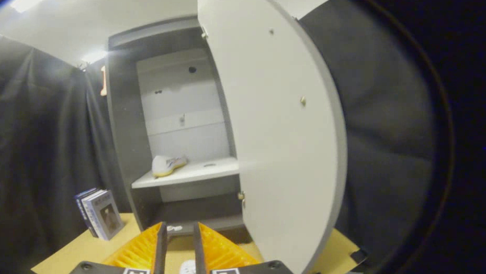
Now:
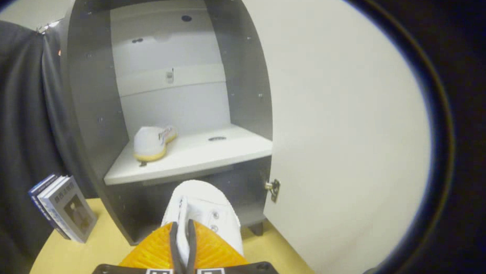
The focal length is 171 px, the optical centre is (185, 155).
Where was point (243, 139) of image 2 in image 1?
[227, 165]
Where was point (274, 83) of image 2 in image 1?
[235, 124]
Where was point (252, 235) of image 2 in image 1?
[240, 242]
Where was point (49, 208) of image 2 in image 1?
[89, 209]
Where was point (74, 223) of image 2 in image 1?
[105, 224]
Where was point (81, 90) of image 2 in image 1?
[121, 133]
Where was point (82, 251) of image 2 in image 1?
[104, 247]
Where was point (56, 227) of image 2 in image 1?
[89, 226]
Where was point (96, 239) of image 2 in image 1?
[118, 239]
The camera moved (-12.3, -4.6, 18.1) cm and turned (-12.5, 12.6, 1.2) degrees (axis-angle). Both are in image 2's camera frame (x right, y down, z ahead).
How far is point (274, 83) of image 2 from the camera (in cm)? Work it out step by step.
In image 1: (235, 124)
Lens distortion: too large to triangulate
Depth by eye ≈ 25.0 cm
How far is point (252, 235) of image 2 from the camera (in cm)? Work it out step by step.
In image 1: (240, 242)
Lens distortion: too large to triangulate
Depth by eye ≈ 43.1 cm
